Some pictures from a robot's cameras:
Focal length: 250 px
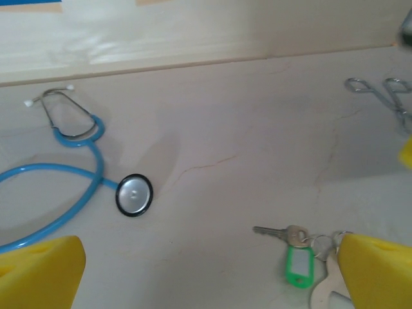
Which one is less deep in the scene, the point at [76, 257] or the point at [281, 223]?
the point at [76, 257]
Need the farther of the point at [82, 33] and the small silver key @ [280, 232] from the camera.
the point at [82, 33]
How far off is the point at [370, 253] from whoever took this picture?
about 76 mm
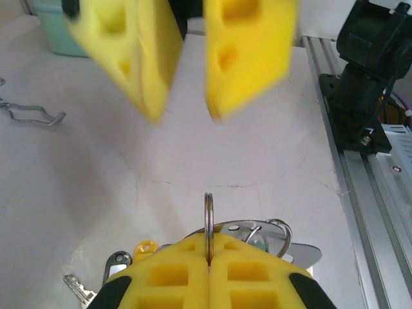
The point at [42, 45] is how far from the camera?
about 519 mm
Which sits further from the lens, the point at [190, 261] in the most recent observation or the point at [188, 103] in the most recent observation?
the point at [188, 103] in the most recent observation
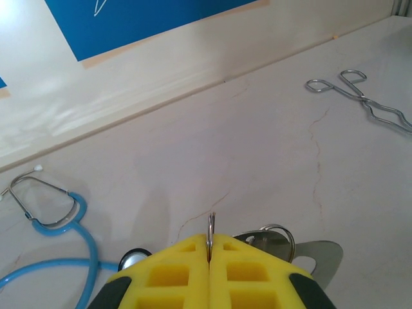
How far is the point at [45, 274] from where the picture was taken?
about 284 mm
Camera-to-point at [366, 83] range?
about 441 mm
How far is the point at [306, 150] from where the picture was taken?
about 348 mm
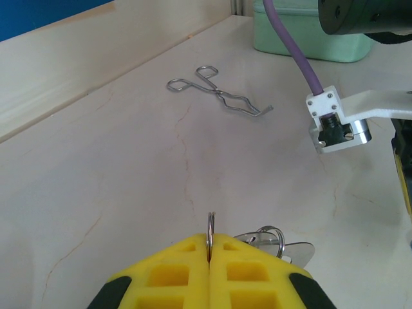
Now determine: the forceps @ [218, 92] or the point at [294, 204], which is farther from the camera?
the forceps @ [218, 92]
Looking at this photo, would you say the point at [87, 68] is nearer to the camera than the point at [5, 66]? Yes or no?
no
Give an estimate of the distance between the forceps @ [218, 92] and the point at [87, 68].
about 293 mm
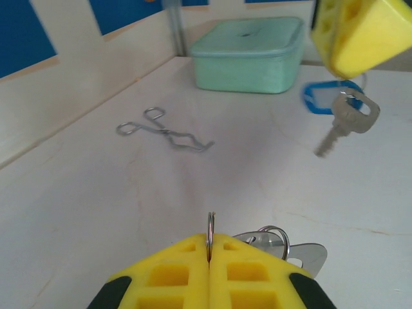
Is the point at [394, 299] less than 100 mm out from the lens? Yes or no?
no
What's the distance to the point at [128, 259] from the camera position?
about 286 mm
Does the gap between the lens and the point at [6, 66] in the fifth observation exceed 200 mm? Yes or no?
yes
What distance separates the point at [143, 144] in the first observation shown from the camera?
about 353 mm
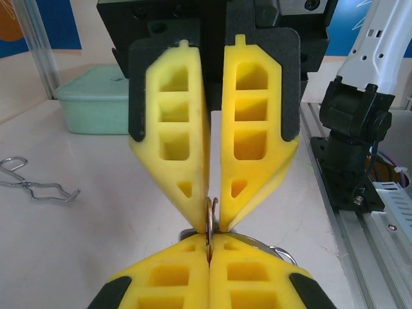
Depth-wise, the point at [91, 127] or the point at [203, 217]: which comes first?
the point at [203, 217]
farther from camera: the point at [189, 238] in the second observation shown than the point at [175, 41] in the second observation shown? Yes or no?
no
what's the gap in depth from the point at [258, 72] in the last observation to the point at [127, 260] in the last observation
about 205 mm
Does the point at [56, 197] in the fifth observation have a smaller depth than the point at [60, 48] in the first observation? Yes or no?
yes
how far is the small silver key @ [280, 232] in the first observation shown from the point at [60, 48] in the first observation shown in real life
about 525 mm
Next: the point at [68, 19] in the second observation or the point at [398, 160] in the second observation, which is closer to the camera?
the point at [68, 19] in the second observation
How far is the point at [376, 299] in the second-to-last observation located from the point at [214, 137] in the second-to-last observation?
about 303 mm
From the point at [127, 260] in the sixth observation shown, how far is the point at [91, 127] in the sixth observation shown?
about 342 mm
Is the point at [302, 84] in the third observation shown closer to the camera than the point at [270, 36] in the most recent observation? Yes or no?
no
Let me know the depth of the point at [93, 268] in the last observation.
about 285 mm
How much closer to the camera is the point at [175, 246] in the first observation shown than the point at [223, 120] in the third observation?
202 mm
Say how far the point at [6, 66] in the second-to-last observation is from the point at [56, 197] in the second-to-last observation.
about 286 mm
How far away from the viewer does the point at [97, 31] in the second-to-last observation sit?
about 604 mm
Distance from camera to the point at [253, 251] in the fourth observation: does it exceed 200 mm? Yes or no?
no
